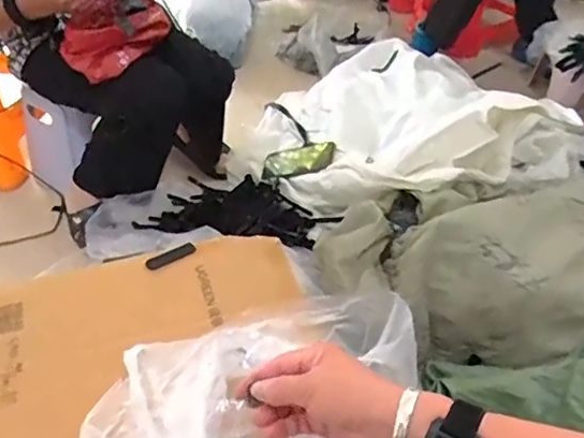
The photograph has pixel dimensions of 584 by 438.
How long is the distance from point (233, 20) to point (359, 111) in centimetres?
57.9

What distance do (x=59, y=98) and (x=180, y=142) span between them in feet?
0.897

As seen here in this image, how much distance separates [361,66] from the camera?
4.716 ft

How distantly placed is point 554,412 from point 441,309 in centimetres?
20.0

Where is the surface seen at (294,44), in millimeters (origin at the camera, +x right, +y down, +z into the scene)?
(8, -506, 1732)

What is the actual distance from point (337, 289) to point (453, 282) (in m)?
0.167

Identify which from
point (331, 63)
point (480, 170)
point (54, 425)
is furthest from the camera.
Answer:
point (331, 63)

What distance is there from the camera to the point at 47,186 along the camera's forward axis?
4.429ft

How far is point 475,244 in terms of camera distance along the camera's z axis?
854 millimetres

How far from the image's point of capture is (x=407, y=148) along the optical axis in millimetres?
1137

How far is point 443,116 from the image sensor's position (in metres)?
1.098

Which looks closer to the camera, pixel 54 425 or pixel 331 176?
pixel 54 425

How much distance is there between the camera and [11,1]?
1043 mm

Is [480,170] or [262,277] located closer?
[262,277]

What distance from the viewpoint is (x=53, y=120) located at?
1.263 meters

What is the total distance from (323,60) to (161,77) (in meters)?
0.642

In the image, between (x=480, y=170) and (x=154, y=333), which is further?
(x=480, y=170)

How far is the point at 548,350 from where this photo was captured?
817 mm

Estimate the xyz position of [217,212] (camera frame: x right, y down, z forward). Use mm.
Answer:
(-147, -14, 1177)

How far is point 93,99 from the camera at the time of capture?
3.775 ft

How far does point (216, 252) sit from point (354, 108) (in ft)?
2.284

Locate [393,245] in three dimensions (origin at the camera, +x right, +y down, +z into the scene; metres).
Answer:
(0.162, 0.042, 0.955)

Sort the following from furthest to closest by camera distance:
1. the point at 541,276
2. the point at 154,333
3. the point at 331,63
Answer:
the point at 331,63 > the point at 541,276 > the point at 154,333
